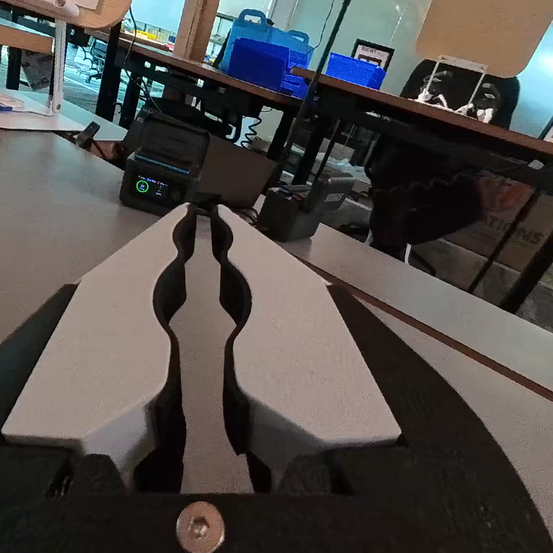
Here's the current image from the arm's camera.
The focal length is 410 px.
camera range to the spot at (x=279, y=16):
3634 millimeters.
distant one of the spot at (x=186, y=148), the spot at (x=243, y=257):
The spot at (x=186, y=148).
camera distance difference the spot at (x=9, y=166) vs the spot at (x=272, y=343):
298 millimeters.
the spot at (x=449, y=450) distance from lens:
70 millimeters.
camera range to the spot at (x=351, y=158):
4359 millimeters.
